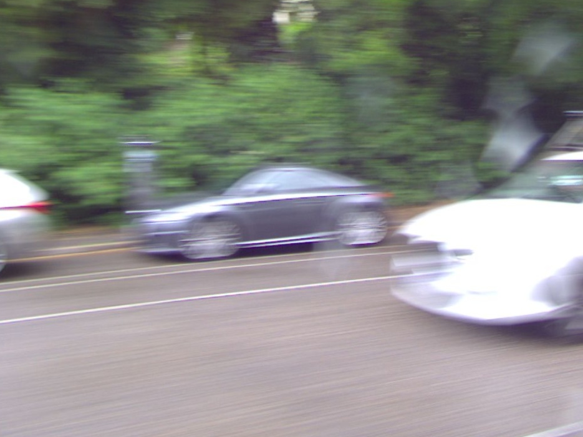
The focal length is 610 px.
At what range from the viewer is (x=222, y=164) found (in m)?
13.0

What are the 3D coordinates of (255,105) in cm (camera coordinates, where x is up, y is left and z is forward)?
(235, 75, 1318)

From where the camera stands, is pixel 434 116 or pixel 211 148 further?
pixel 434 116

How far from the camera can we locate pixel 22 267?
8.21 meters

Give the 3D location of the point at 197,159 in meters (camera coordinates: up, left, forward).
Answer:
(1.20, 1.94, 12.89)

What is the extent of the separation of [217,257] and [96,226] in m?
3.61

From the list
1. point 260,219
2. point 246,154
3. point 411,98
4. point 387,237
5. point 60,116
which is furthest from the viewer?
point 411,98

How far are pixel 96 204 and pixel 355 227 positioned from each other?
5806mm

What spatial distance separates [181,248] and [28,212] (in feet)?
7.14

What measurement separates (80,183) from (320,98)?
5464 millimetres

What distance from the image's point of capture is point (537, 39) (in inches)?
598

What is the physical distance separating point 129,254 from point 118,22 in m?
9.05

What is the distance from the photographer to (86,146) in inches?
481

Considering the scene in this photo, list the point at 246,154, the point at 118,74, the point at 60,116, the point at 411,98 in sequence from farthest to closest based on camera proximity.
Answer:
the point at 411,98, the point at 118,74, the point at 246,154, the point at 60,116

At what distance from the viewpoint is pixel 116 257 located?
8780 mm

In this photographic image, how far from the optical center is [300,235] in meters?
10.3

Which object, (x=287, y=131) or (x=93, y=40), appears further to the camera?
(x=93, y=40)

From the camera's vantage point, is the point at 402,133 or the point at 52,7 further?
the point at 402,133

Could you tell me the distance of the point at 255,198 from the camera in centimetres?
920

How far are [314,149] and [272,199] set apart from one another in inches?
177

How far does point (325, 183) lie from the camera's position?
974 cm

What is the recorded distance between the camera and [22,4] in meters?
12.6

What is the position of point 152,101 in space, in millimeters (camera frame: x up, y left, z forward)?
(2698, 3324, 14764)
